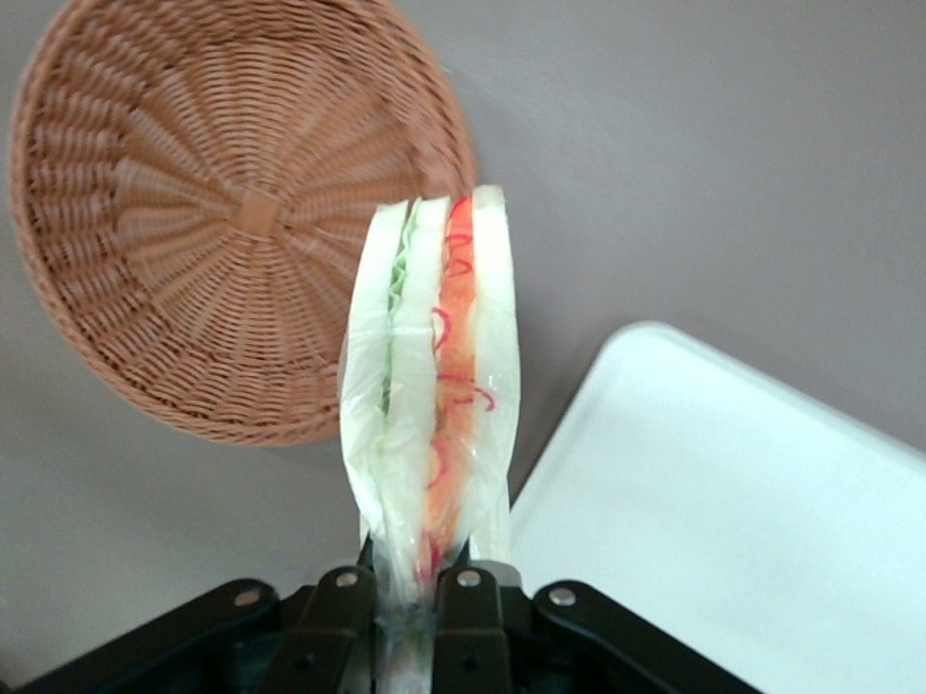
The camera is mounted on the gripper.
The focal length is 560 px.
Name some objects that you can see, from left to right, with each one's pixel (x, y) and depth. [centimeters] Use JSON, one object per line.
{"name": "brown wicker basket", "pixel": [197, 185], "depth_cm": 37.2}
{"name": "white tray", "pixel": [753, 521], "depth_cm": 39.6}

